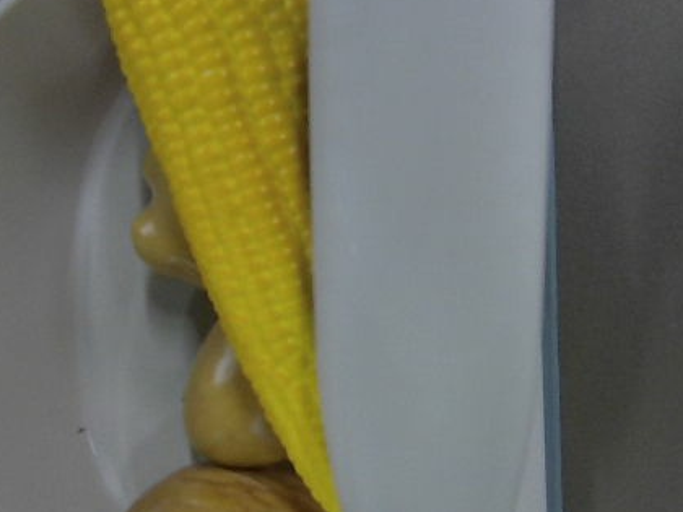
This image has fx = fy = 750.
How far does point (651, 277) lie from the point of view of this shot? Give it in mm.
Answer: 206 mm
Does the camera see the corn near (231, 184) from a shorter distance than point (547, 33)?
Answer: no
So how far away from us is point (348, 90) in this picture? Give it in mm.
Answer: 114 mm
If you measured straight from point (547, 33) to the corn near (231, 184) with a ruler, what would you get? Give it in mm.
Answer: 75 mm
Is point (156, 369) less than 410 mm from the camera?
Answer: yes
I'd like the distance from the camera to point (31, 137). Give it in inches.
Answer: 9.3 in
